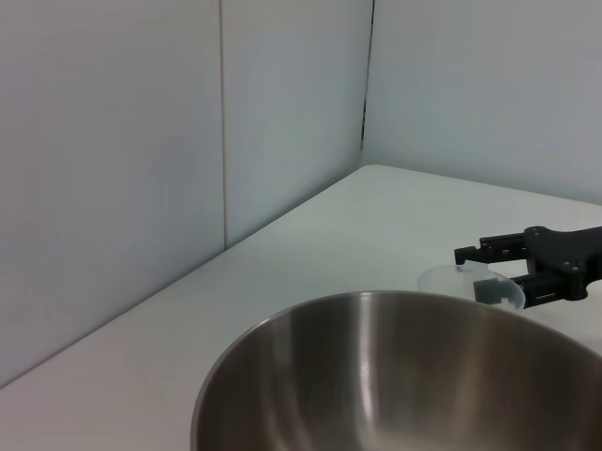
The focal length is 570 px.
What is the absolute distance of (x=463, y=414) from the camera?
0.37 meters

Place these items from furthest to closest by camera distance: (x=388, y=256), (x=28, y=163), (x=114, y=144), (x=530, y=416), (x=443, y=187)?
(x=443, y=187)
(x=388, y=256)
(x=114, y=144)
(x=28, y=163)
(x=530, y=416)

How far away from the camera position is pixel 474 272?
0.44m

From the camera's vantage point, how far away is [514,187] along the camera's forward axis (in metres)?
0.84

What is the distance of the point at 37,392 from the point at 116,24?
271 mm

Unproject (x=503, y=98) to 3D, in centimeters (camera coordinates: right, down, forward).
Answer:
(29.0, -18.1, 80.2)

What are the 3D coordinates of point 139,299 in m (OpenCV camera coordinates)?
(-0.140, 0.065, 0.521)

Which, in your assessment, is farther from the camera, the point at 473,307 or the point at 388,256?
the point at 388,256

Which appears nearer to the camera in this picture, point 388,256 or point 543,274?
point 543,274

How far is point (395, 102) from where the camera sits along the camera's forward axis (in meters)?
0.89

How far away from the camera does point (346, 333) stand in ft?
1.21

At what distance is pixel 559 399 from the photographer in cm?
33.2

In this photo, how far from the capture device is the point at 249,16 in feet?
1.87

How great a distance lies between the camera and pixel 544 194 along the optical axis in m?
0.82

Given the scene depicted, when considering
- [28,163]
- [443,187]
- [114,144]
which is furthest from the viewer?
[443,187]

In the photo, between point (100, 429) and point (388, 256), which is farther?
point (388, 256)

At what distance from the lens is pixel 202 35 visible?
513 millimetres

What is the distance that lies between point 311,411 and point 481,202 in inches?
19.49

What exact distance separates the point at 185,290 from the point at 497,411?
29.5 cm

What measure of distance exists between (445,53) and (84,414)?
26.55 inches

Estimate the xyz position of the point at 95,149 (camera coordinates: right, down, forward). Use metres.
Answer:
(-0.150, -0.059, 0.435)

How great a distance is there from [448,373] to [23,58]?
0.34 m

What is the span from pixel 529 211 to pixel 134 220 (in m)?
0.50
